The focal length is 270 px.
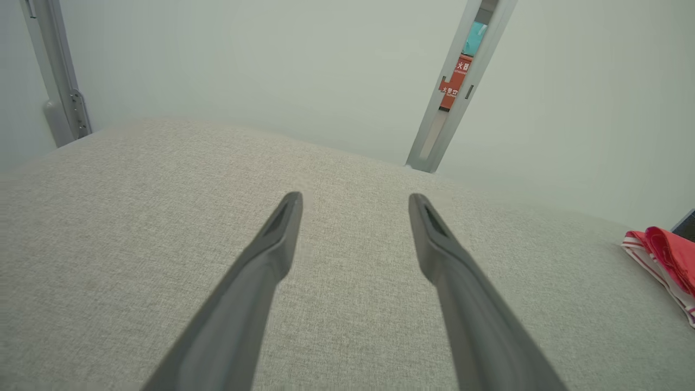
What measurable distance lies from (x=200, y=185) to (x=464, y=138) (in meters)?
0.681

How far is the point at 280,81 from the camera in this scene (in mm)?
684

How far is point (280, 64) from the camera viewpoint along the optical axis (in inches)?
26.08

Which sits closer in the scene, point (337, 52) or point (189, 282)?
point (189, 282)

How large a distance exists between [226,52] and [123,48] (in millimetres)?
280

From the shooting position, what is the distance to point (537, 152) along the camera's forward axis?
753mm

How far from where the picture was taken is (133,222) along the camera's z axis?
237 mm

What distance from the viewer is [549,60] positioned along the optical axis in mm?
626

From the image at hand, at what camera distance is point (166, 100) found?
0.723 meters

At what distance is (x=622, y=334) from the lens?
0.834ft

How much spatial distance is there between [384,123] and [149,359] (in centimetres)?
68.1

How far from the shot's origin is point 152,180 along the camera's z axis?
290 mm

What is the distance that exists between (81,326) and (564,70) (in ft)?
3.082

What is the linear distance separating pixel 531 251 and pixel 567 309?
3.25 inches

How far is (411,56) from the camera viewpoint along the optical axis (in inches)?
25.29

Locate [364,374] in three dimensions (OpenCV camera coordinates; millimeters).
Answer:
(11, 132, 180)

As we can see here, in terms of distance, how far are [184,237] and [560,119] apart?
890 mm

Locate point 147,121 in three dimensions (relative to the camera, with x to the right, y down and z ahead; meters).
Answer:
(-0.330, -0.105, 0.423)

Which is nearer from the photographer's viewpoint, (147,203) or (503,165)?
(147,203)

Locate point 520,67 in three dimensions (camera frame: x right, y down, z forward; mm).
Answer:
(425, -293, 638)

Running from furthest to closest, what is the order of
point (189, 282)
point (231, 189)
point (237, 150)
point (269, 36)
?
point (269, 36) → point (237, 150) → point (231, 189) → point (189, 282)

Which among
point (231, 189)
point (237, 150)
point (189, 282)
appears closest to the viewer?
point (189, 282)
